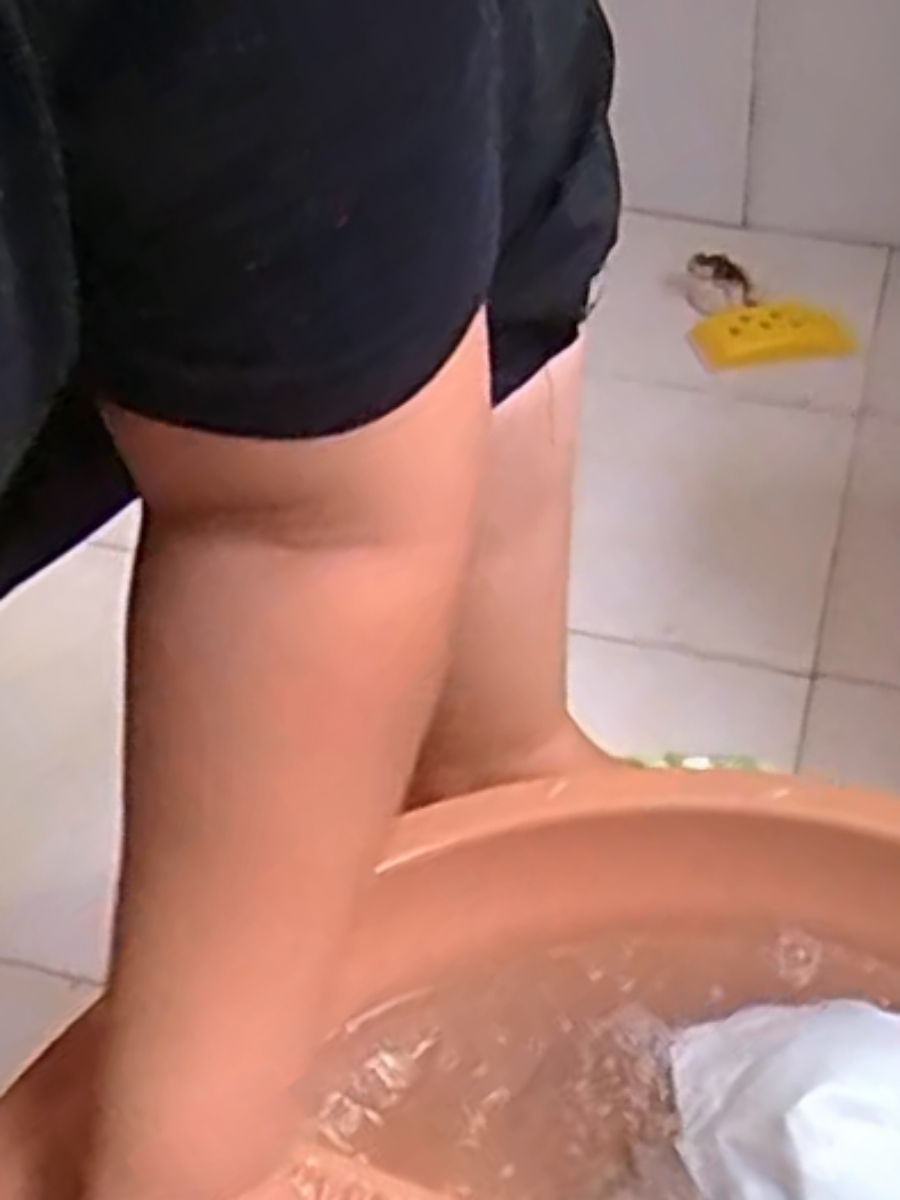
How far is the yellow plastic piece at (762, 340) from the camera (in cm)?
112.4
